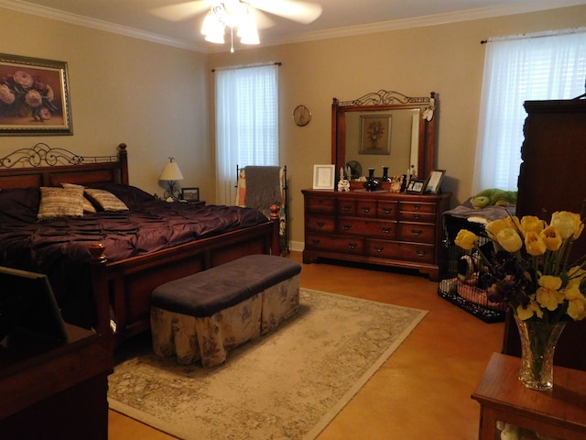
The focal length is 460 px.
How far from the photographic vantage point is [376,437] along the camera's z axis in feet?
7.16

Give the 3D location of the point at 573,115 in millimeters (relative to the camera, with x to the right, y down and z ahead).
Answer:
(1015, -376, 1671)

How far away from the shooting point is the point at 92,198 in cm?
432

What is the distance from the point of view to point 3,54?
4086 mm

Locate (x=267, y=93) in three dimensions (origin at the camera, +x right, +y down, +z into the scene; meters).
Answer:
(-0.31, -1.57, 5.73)

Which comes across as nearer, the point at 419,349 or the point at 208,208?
the point at 419,349

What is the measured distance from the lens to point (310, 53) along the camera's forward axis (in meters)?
5.42

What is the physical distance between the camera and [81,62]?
468 cm

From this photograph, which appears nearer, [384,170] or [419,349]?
[419,349]

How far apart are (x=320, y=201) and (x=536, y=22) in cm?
265

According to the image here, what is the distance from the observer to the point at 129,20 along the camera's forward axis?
4781 millimetres

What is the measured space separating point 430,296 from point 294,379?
193 cm

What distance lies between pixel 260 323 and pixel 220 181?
338 cm

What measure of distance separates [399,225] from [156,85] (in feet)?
10.8

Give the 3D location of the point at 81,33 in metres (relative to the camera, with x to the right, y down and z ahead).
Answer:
(-2.13, -1.88, 4.67)

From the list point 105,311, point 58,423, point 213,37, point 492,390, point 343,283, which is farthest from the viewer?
point 343,283

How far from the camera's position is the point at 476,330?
3395 millimetres

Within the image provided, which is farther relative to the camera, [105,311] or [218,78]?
[218,78]

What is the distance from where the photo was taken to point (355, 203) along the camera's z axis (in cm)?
491

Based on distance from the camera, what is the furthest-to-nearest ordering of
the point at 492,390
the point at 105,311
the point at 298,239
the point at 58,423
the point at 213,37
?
1. the point at 298,239
2. the point at 213,37
3. the point at 105,311
4. the point at 492,390
5. the point at 58,423

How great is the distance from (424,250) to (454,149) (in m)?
1.11

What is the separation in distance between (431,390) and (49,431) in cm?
208

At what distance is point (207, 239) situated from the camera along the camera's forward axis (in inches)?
137
